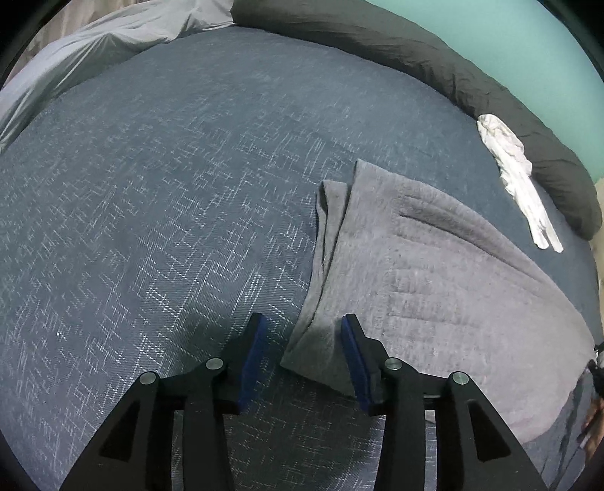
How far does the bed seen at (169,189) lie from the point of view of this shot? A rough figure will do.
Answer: 6 inches.
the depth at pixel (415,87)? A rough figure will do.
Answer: 17 inches.
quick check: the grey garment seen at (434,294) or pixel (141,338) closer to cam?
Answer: Pixel (141,338).
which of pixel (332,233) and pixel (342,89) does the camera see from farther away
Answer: Pixel (342,89).
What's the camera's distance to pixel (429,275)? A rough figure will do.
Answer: 6 inches.
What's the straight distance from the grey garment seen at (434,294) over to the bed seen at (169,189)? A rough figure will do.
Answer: 8 inches.
